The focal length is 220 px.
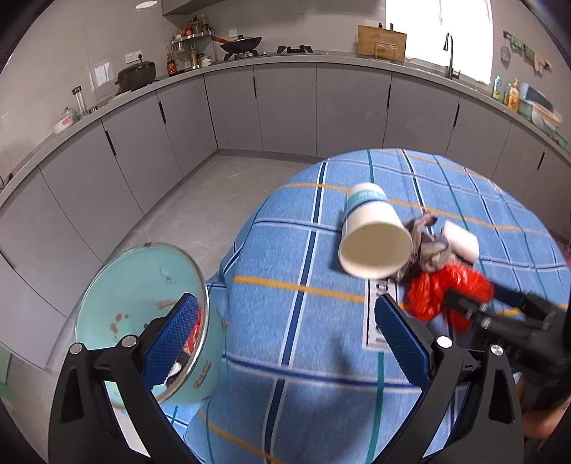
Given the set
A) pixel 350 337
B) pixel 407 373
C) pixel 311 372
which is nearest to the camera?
pixel 407 373

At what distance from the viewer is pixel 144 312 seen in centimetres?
31.3

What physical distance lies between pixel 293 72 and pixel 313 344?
1.377 m

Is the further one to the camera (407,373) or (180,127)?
(180,127)

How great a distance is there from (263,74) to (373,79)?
0.669 m

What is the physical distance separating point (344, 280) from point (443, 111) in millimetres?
1315

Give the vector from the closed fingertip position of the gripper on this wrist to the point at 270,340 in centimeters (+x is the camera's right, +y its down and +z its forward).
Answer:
(-1.2, 5.1, 3.4)

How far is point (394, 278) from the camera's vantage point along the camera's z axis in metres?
0.202

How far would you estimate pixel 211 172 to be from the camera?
1.567m

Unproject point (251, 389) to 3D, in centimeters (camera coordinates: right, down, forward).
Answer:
(-2.6, 11.9, 13.8)

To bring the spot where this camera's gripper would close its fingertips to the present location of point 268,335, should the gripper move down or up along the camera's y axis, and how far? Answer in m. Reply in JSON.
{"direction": "down", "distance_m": 0.048}

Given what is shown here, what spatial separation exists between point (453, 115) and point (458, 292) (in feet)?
4.339

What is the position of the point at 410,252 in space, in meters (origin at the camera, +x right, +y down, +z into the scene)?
(0.113, 0.015, 0.177)

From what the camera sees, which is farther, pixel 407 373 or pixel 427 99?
pixel 427 99

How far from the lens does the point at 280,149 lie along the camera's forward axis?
1501mm

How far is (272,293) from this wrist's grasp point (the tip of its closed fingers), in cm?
7.0

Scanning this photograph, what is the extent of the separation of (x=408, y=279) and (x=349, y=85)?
4.016ft

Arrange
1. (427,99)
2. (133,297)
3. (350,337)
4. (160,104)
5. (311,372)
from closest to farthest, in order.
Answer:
(311,372)
(350,337)
(133,297)
(427,99)
(160,104)

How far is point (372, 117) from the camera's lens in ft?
3.606

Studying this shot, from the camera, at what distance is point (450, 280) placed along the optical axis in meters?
0.155

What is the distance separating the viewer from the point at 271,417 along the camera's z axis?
0.120 meters

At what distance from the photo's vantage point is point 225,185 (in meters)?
1.431

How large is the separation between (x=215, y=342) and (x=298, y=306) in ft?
0.321

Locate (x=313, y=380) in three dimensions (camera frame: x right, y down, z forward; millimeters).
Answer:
(21, 110, 140)

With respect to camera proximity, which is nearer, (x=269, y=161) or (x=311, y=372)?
(x=311, y=372)

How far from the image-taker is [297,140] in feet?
4.594

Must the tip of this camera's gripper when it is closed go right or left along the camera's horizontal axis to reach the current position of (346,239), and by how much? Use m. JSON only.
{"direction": "right", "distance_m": 0.052}
